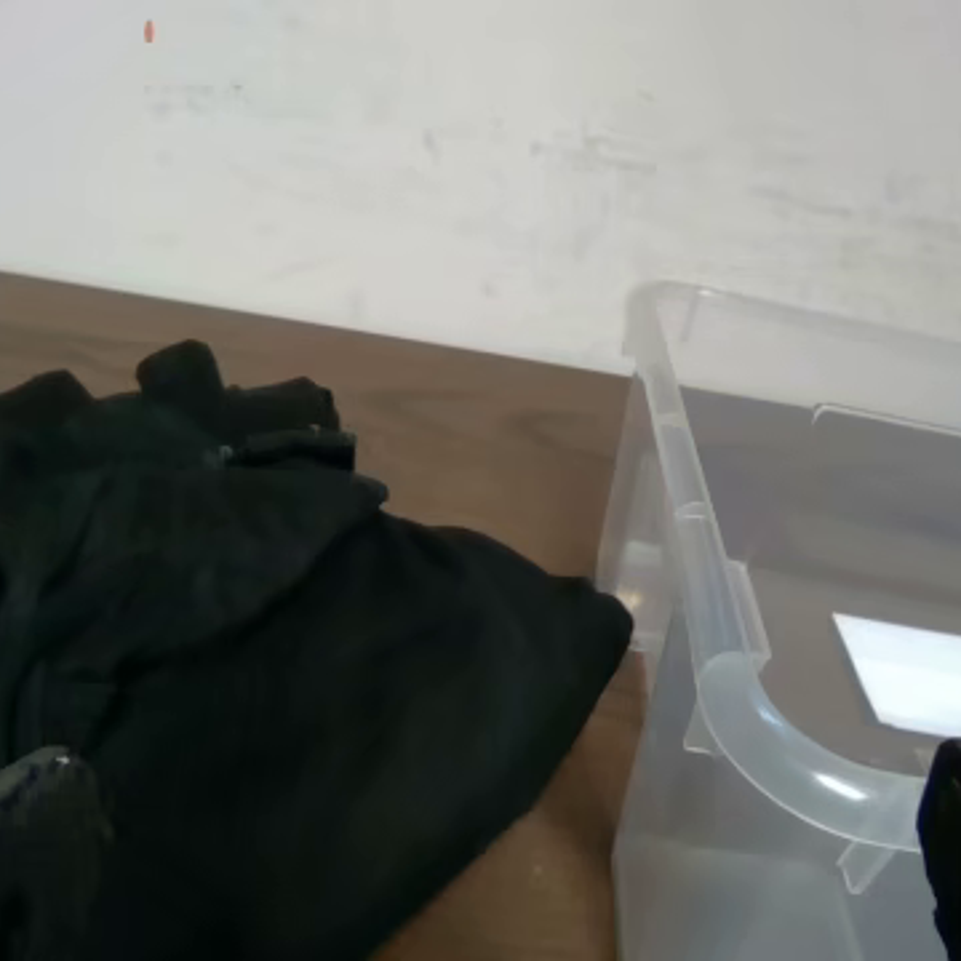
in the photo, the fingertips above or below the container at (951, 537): Below.
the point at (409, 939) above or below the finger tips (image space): Below.
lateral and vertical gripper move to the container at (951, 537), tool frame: Right: 0.227 m and down: 0.139 m.
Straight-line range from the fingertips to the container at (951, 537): 0.401 m.
